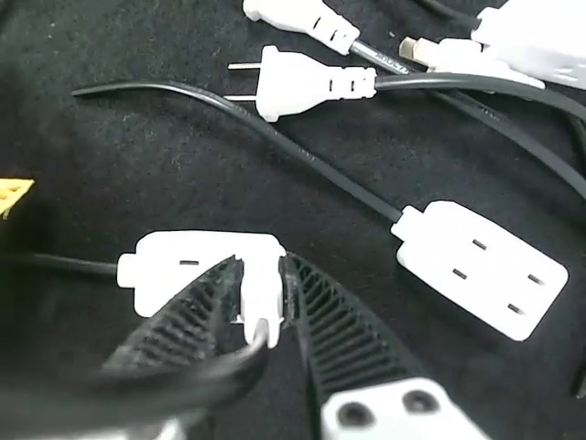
Input: With the white plug at (482, 268) as reference, choose right or left: where is the white corded block at (309, 17) in the image?
A: left
B: right
Output: A
Input: In this gripper camera view, is the white plug at (482, 268) too wide to fit between fingers that open to 0.01 metres?
A: No
B: Yes
Output: B
Input: To get the white corded block at (309, 17) onto the white plug at (482, 268), is the required image direction down or up?
A: up
B: down
Output: B
